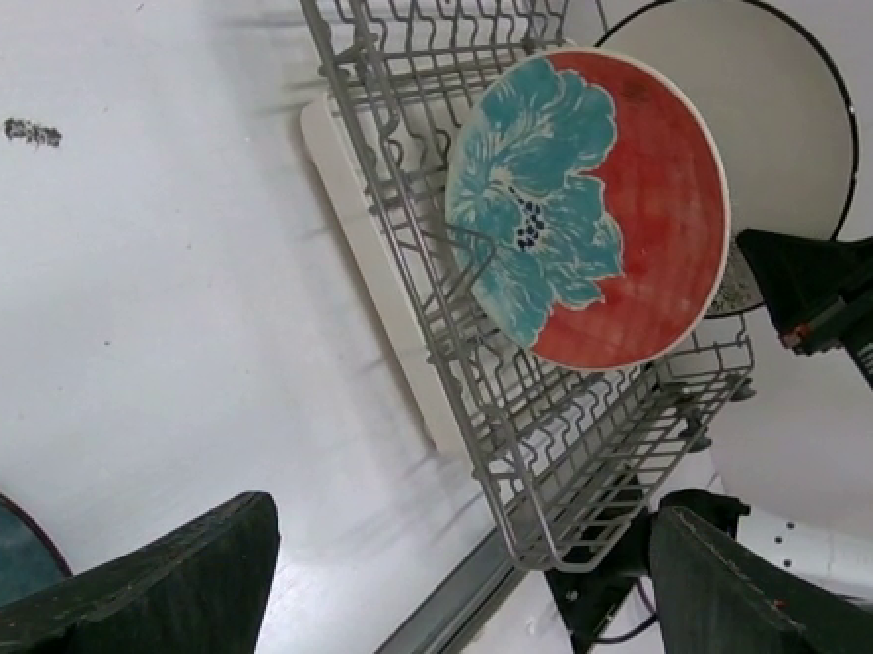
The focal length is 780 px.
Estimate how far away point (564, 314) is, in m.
0.58
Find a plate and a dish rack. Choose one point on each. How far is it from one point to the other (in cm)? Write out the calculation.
Plate: at (584, 176), depth ≈ 52.8 cm
Dish rack: at (414, 26), depth ≈ 59.3 cm
Offset in the image plane ≈ 18.4 cm
Depth offset = 59.3 − 52.8 = 6.5 cm
Total distance = √(offset in the image plane² + depth offset²) = √(18.4² + 6.5²) = 19.5 cm
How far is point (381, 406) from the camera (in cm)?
58.7
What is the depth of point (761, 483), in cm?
100.9
